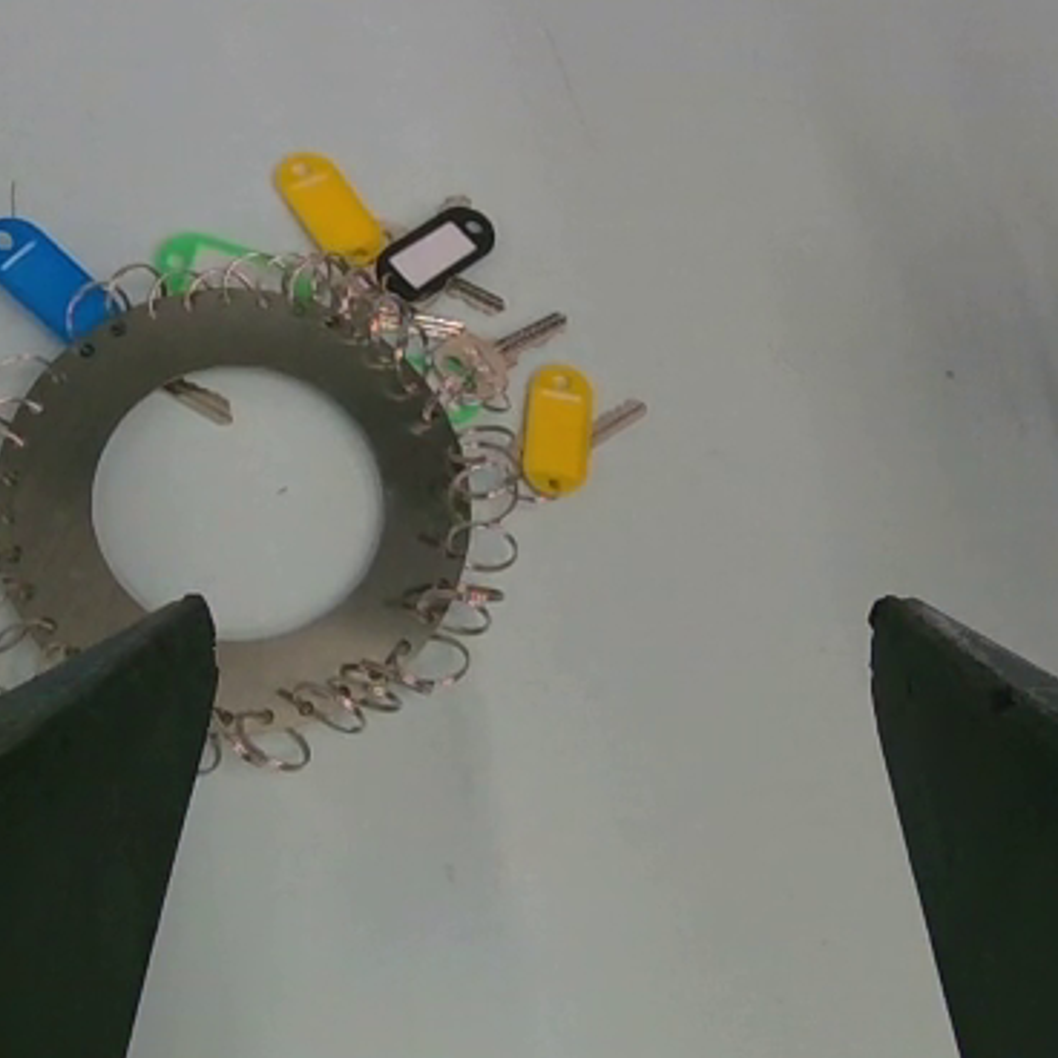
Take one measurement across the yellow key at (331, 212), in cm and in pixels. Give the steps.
Real span: about 4.8 cm
Endpoints: (289, 156), (370, 264)
Span in pixels = sqrt((370 - 289)^2 + (264 - 156)^2) = 135 px
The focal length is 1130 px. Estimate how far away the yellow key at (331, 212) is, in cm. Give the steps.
Depth = focal length * real span / span in pixels = 1130 * 4.8 / 135 = 40.2 cm
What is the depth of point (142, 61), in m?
0.381
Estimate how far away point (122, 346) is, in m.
0.338
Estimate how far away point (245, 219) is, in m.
0.371
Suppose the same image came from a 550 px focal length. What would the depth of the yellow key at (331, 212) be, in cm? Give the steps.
Depth = focal length * real span / span in pixels = 550 * 4.8 / 135 = 19.6 cm
